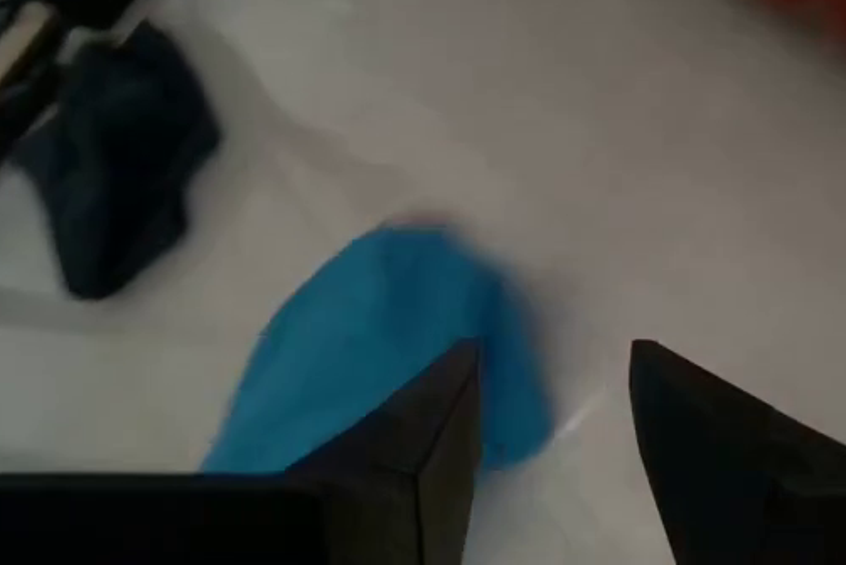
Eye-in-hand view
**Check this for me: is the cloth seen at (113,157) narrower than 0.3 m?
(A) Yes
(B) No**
A

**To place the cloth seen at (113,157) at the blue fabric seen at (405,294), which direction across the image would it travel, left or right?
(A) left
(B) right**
B

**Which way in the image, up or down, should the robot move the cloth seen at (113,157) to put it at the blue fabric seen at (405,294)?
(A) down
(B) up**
A

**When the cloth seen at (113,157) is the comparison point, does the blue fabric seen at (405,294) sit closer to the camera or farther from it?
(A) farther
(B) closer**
B

